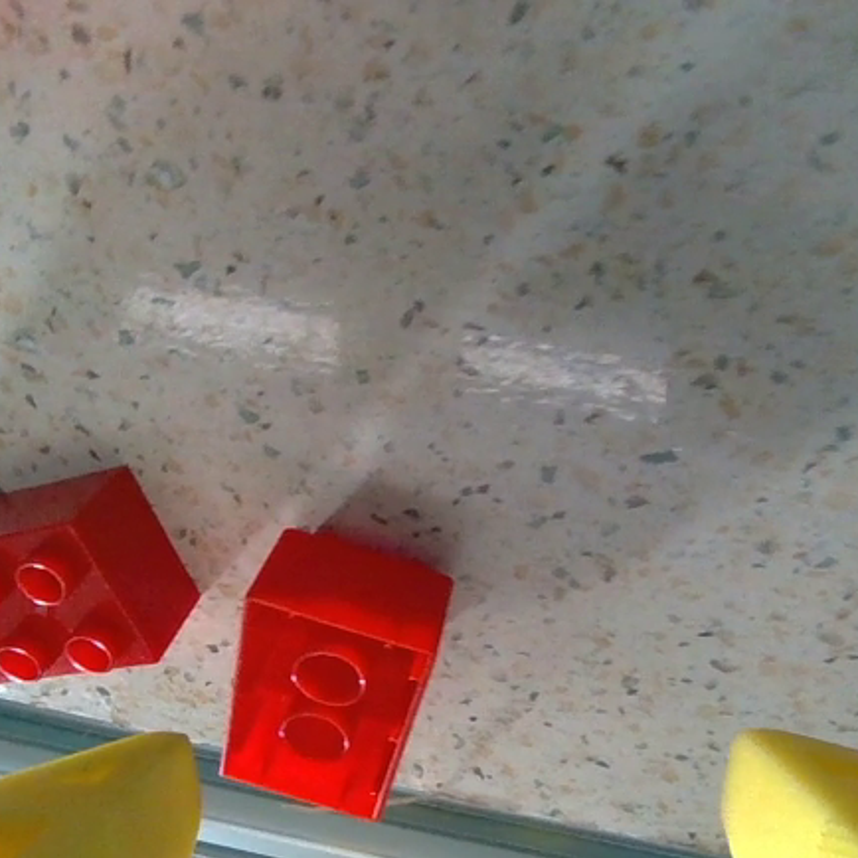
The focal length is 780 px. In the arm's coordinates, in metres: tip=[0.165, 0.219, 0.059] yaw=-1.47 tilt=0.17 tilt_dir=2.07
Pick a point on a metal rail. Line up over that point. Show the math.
Metal rail: at (463, 841)
Going straight down, the gripper lands at: (501, 534)
Gap right in the image: about -0.008 m
Gap up in the image: about -0.093 m
Image right, in the arm's axes = (cos(yaw), sin(yaw)) = (cos(-1.47), sin(-1.47)) = (0.101, -0.995)
Image up, in the arm's axes = (-sin(yaw), cos(yaw)) = (0.995, 0.101)
Move = gap right * image right + gap up * image up = -0.008 * (0.101, -0.995) + (-0.093) * (0.995, 0.101) = (-0.093, -0.001) m
Goal = tip + move = (0.165, 0.219) + (-0.093, -0.001) = (0.072, 0.218) m
Length of the move = sqrt((-0.093)^2 + (-0.001)^2) = 0.093 m
Lined up already (within 0.02 m)? 0.093 >= 0.02, so no
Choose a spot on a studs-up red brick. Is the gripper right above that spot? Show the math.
Studs-up red brick: at (30, 578)
Going straight down, the gripper lands at: (501, 534)
Gap right in the image: about -0.077 m
Gap up in the image: about 0.000 m
Image right, in the arm's axes = (cos(yaw), sin(yaw)) = (cos(-1.47), sin(-1.47)) = (0.101, -0.995)
Image up, in the arm's axes = (-sin(yaw), cos(yaw)) = (0.995, 0.101)
Move = gap right * image right + gap up * image up = -0.077 * (0.101, -0.995) + 0.000 * (0.995, 0.101) = (-0.008, 0.077) m
Goal = tip + move = (0.165, 0.219) + (-0.008, 0.077) = (0.157, 0.296) m
Length of the move = sqrt((-0.008)^2 + 0.077^2) = 0.077 m
Lined up (within 0.02 m)? 0.077 >= 0.02, so no
